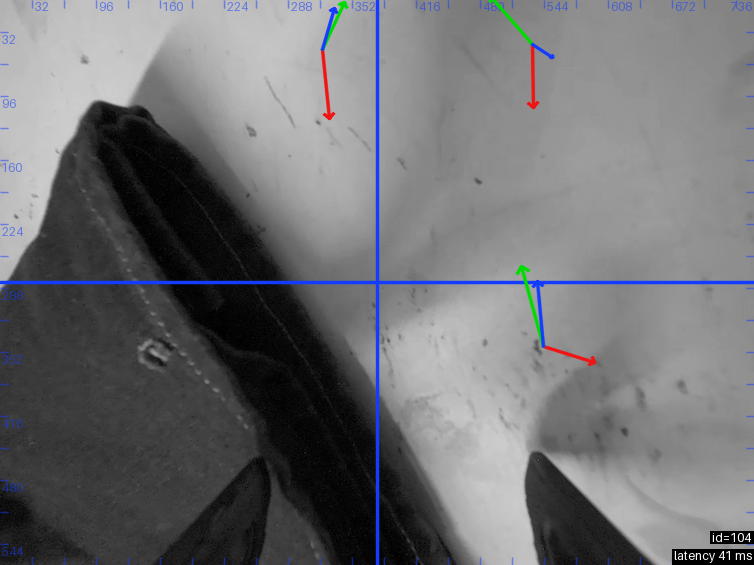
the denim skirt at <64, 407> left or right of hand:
left
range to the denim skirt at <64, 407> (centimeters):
14.2
